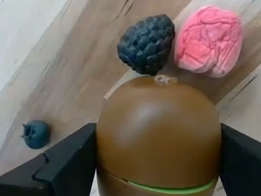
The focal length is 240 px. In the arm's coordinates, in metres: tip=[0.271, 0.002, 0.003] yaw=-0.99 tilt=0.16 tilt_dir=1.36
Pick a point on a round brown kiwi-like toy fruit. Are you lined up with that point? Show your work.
Round brown kiwi-like toy fruit: at (158, 147)
Spot straight below the gripper: (160, 136)
Error right in the image: about 0.000 m
Error up in the image: about 0.005 m (as if seen from straight overhead; perspective puts the point's pixel below the landing spot)
Image right, in the arm's axes = (cos(yaw), sin(yaw)) = (cos(-0.99), sin(-0.99)) = (0.549, -0.836)
Image up, in the arm's axes = (-sin(yaw), cos(yaw)) = (0.836, 0.549)
Move = error right * image right + error up * image up = 0.000 * (0.549, -0.836) + 0.005 * (0.836, 0.549) = (0.004, 0.003) m
New position = tip + move = (0.271, 0.002) + (0.004, 0.003) = (0.275, 0.005) m
Length of the move = sqrt(0.004^2 + 0.003^2) = 0.005 m
Lined up (within 0.02 m)? 0.005 < 0.02, so yes
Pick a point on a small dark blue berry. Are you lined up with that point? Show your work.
Small dark blue berry: at (36, 134)
Spot straight below the gripper: (160, 136)
Error right in the image: about -0.066 m
Error up in the image: about -0.006 m
Image right, in the arm's axes = (cos(yaw), sin(yaw)) = (cos(-0.99), sin(-0.99)) = (0.549, -0.836)
Image up, in the arm's axes = (-sin(yaw), cos(yaw)) = (0.836, 0.549)
Move = error right * image right + error up * image up = -0.066 * (0.549, -0.836) + (-0.006) * (0.836, 0.549) = (-0.041, 0.052) m
New position = tip + move = (0.271, 0.002) + (-0.041, 0.052) = (0.230, 0.054) m
Length of the move = sqrt((-0.041)^2 + 0.052^2) = 0.066 m
Lined up (within 0.02 m)? 0.066 >= 0.02, so no
